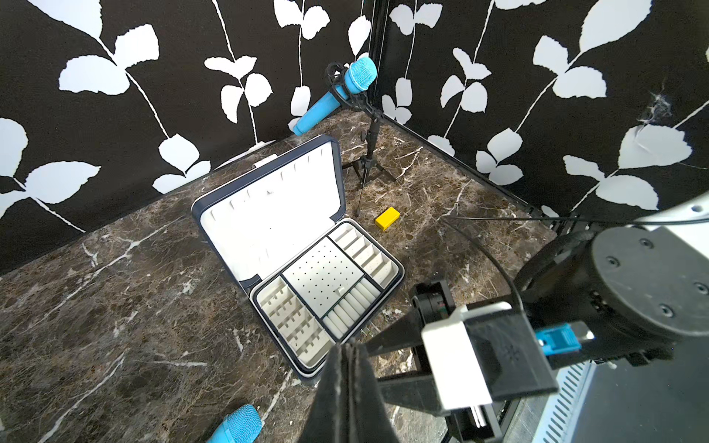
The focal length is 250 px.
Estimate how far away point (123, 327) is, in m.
0.426
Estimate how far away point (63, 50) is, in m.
0.387
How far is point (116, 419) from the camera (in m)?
0.356
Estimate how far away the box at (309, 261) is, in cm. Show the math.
True size ≈ 23.4 cm
Opposite edges: (248, 294), (366, 232)
Size in pixels = √((366 - 248)² + (294 - 232)²) = 133 px
Depth = focal length · true size / size in pixels = 250 · 23.4 / 133 = 44.0 cm
